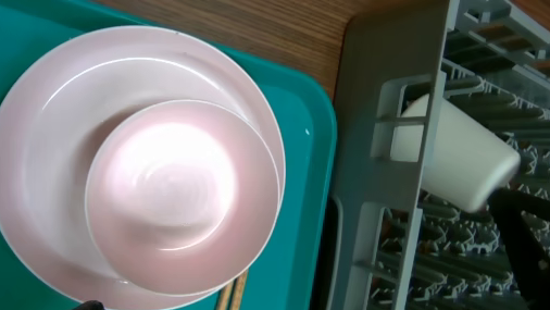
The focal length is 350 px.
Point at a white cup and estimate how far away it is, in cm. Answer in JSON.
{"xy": [474, 166], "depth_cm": 25.9}
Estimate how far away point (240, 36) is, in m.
0.272
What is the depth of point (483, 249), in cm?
43.2
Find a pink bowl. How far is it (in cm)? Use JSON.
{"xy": [184, 200], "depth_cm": 25.5}
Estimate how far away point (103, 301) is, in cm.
22.7
